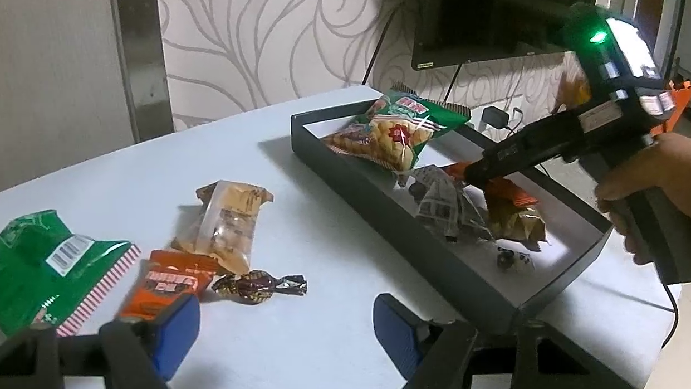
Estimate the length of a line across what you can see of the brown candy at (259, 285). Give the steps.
Actual span ≈ 6.2 cm
Opposite edges: (217, 293), (304, 278)
Span in pixels = √((304 - 217)² + (293 - 278)²) = 88 px
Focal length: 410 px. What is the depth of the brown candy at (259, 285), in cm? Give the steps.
Depth = focal length × actual span / span in pixels = 410 × 6.2 / 88 = 28.9 cm
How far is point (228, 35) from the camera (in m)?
0.582
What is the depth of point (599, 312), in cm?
25.8
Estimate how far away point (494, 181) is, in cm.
33.4
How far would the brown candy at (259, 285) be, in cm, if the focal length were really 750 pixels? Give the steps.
Depth = focal length × actual span / span in pixels = 750 × 6.2 / 88 = 52.8 cm
